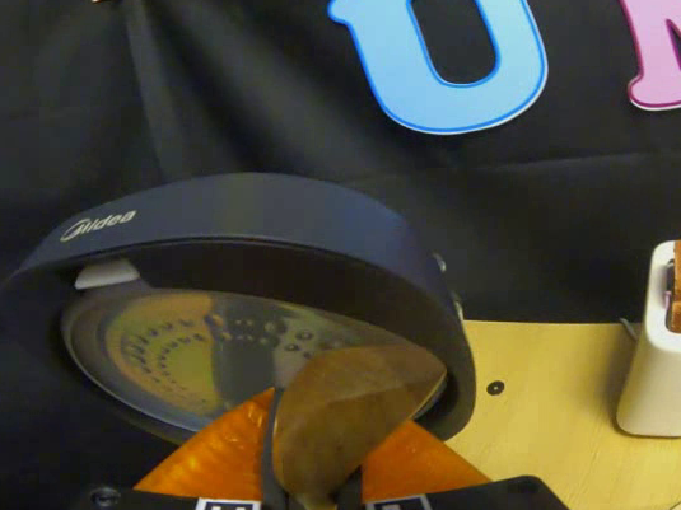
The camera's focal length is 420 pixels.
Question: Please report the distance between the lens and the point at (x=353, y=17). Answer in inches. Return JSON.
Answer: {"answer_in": 20.0}

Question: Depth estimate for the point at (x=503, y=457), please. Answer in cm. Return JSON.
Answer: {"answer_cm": 38.9}

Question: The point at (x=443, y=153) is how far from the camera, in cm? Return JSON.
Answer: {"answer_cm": 57.8}

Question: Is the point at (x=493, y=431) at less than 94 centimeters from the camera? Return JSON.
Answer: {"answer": true}

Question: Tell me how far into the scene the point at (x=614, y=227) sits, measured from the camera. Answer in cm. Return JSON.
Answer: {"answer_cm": 51.5}

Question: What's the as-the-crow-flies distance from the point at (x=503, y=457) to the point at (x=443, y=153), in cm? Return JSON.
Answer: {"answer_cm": 47.6}

